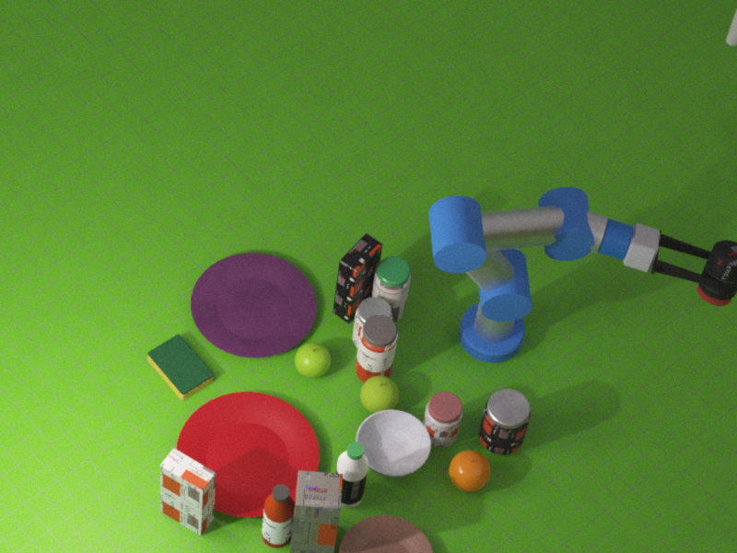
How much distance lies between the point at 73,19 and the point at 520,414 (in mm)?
1349

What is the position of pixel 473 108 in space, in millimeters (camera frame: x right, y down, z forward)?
(223, -356, 4214)

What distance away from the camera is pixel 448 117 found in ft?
13.757

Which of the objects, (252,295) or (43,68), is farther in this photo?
(43,68)

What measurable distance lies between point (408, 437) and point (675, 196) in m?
0.829

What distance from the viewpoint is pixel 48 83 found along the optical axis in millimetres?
4151

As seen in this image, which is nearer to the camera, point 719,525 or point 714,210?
point 719,525

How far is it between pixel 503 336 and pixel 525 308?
13.1cm

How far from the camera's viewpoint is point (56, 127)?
4.087 meters

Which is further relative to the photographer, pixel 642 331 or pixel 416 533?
pixel 642 331

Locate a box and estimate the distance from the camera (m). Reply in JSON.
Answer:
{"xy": [356, 276], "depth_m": 3.747}

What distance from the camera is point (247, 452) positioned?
145.37 inches

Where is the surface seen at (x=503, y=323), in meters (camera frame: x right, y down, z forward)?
(0.257, 0.090, 3.788)

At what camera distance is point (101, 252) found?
3922mm

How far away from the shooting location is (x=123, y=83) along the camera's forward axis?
4168 millimetres

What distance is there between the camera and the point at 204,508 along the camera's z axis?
351.7 centimetres

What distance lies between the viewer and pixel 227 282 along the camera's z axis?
390.1 cm

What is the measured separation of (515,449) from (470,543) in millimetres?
211
